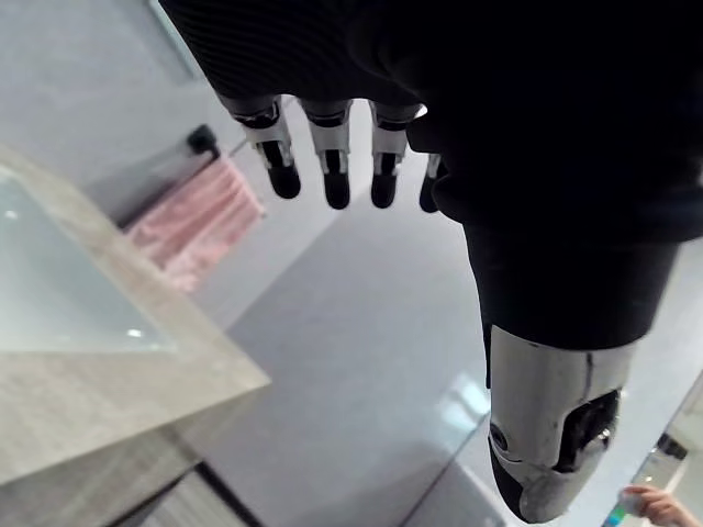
How far is the point at x=427, y=499 to the pink towel at x=197, y=220? Around 1.220 m
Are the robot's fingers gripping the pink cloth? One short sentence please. No, the fingers aren't holding the cloth.
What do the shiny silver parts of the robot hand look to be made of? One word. Metal
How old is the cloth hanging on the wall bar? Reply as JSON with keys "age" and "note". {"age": null, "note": "can't tell the cloth's age from a photo"}
